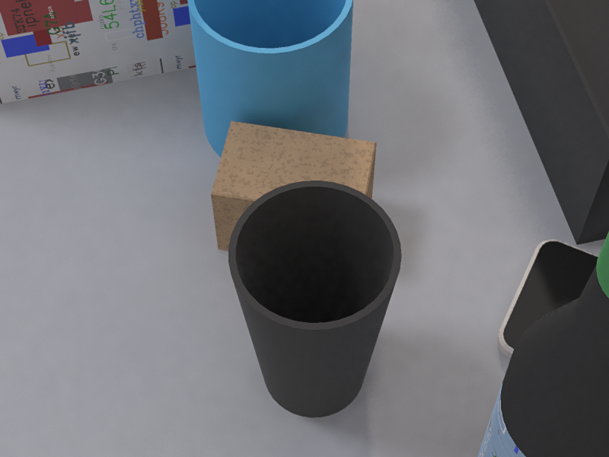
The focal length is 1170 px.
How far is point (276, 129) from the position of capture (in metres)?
0.58

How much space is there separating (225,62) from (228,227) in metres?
0.08

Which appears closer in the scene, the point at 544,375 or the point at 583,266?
the point at 544,375

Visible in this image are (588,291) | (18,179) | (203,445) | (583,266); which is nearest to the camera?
(588,291)

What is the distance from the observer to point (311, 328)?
454 millimetres

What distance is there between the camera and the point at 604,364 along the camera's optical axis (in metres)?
0.37

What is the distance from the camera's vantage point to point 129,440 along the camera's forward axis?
0.55 m

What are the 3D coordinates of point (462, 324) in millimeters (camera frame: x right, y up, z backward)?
(78, -47, -581)

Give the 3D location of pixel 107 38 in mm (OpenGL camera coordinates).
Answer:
(-106, 102, -630)

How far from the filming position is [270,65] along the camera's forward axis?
549 mm

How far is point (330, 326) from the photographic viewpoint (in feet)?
1.49

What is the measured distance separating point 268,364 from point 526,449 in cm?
13.4

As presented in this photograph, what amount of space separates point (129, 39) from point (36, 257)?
0.13 meters

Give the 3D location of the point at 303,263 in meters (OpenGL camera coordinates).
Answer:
(-0.001, -0.016, -0.532)

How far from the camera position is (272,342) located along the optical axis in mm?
480

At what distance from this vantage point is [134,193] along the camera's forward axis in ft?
2.04

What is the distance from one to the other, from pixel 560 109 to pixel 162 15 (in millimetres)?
215

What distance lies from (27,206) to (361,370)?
21.1 centimetres

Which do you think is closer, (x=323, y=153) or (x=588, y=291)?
(x=588, y=291)

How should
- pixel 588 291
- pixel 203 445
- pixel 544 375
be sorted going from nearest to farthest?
pixel 588 291 < pixel 544 375 < pixel 203 445

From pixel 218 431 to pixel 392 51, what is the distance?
0.819ft

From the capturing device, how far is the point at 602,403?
0.38m

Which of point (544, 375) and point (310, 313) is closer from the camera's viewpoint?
point (544, 375)
